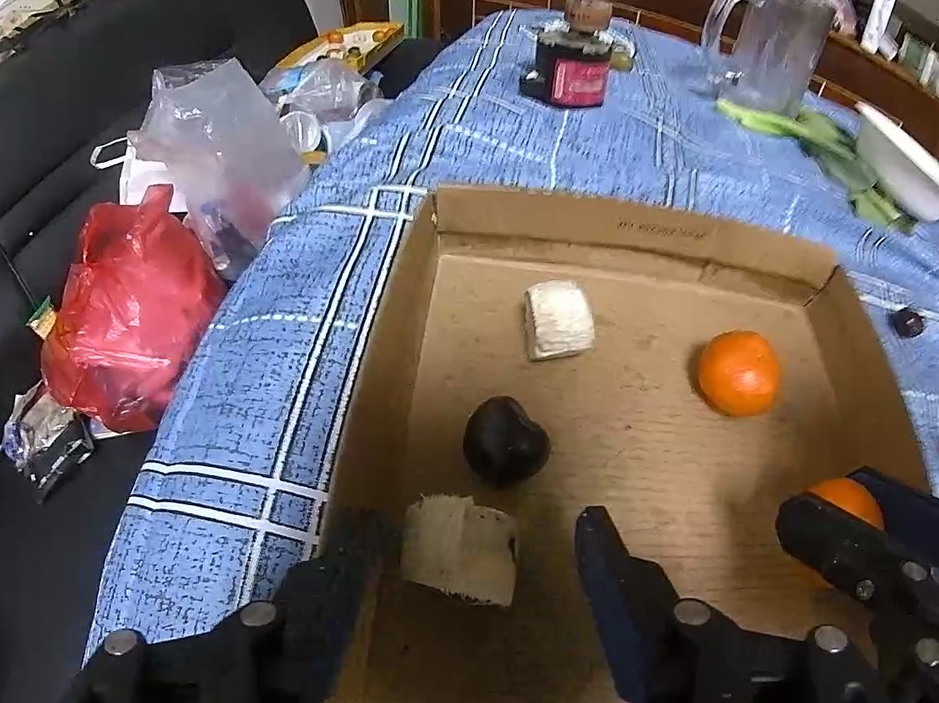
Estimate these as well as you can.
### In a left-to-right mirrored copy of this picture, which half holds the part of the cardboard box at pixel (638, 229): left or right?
left

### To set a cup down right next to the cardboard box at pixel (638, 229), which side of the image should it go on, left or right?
right

